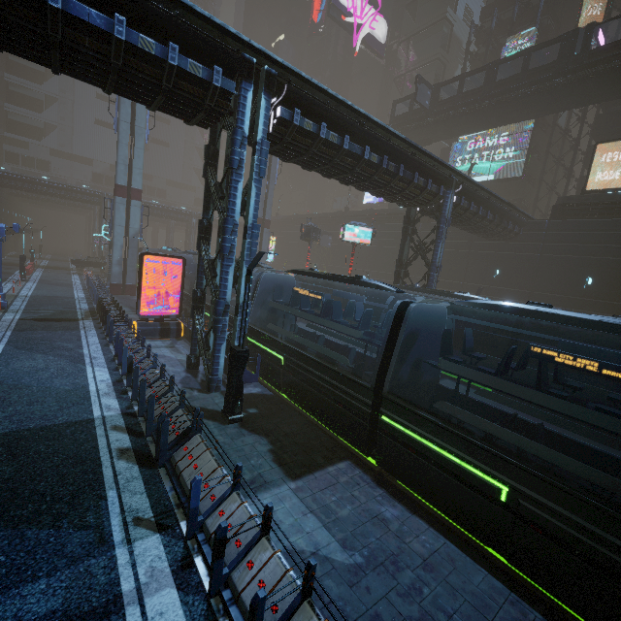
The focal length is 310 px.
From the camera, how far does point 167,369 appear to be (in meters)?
13.9

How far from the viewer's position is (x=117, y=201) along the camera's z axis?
28.2 metres

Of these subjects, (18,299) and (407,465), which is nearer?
(407,465)

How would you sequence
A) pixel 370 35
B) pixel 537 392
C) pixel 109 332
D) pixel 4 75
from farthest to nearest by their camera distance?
pixel 4 75 → pixel 370 35 → pixel 109 332 → pixel 537 392

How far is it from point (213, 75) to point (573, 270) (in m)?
28.6

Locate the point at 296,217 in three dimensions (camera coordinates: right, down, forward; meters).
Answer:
(-2.51, -16.54, 55.44)

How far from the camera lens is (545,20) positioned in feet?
120

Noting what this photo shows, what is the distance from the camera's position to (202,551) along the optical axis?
5.59m

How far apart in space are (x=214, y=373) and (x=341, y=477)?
6195mm

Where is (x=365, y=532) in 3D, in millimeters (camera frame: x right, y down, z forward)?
(1174, 4747, 6648)

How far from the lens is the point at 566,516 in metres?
5.50

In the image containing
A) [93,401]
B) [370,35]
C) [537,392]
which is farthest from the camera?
[370,35]

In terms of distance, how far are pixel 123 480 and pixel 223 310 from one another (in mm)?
6096

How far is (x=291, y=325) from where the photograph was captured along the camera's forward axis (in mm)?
15352

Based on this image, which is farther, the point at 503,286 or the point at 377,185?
the point at 503,286

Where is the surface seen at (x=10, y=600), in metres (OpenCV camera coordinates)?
(-4.41, 4.25, 4.56)

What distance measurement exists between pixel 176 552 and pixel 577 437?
494 inches

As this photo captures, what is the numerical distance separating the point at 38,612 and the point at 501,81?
42.5 m

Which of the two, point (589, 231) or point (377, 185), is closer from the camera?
point (377, 185)

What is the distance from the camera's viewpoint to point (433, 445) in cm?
750

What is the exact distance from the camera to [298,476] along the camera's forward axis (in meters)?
8.08

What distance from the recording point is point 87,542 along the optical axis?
5.57 metres

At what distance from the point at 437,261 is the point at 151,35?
17409 millimetres
